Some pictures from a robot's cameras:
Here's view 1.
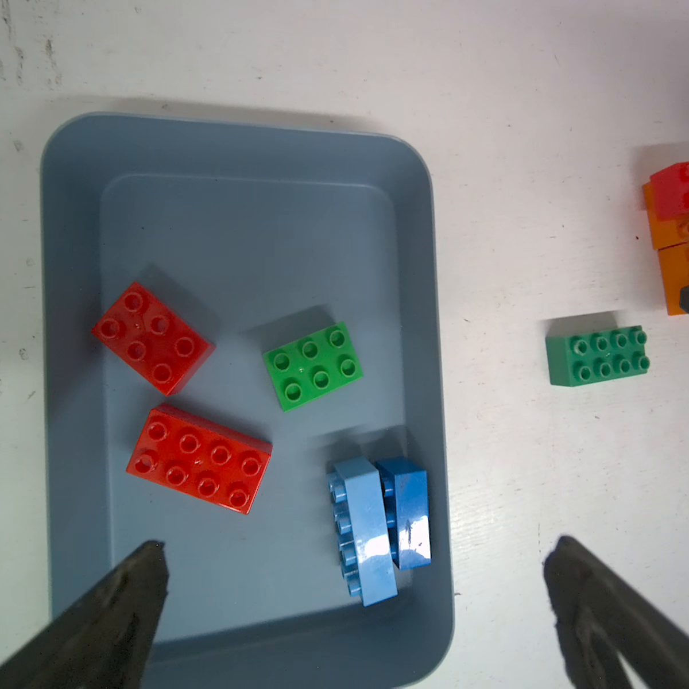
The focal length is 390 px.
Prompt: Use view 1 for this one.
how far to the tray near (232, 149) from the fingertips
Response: 19.4 cm

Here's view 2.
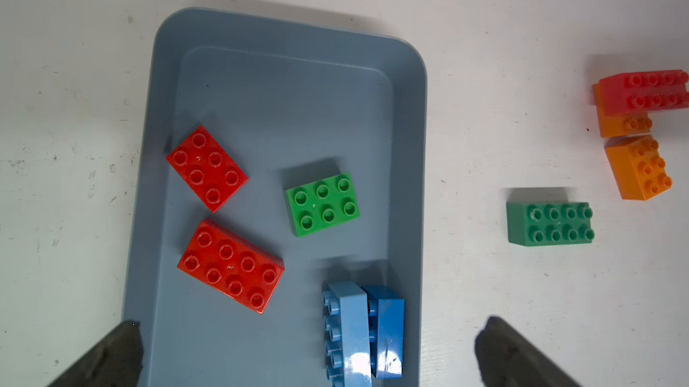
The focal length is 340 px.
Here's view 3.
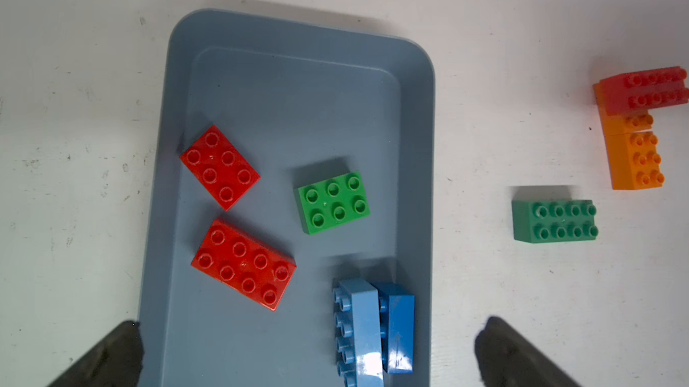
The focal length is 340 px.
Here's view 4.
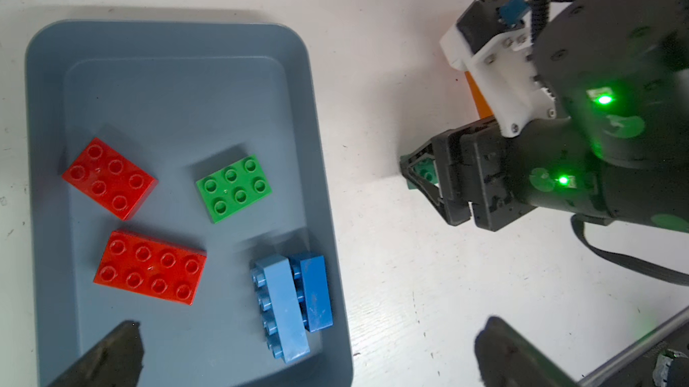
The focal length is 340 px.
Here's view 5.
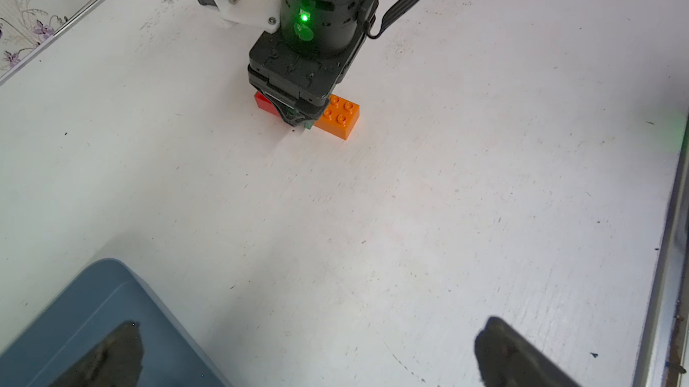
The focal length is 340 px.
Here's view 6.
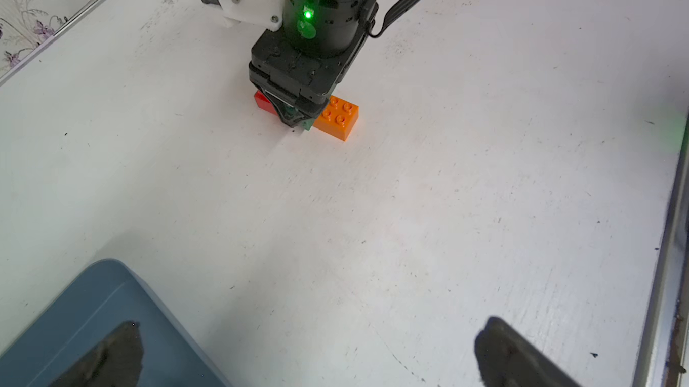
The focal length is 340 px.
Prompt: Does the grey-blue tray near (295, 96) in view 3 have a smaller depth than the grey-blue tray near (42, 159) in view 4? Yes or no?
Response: no

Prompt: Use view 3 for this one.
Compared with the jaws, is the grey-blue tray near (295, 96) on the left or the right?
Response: left

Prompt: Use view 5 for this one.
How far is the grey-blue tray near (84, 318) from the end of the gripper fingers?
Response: 29.3 cm

